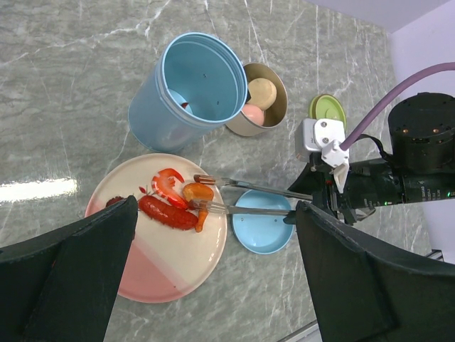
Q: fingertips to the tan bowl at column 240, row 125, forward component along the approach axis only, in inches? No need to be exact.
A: 11 in
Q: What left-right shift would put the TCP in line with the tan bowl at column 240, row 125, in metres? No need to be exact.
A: right: 0.03 m
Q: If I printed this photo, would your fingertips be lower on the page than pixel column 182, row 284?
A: no
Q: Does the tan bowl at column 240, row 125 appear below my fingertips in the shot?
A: no
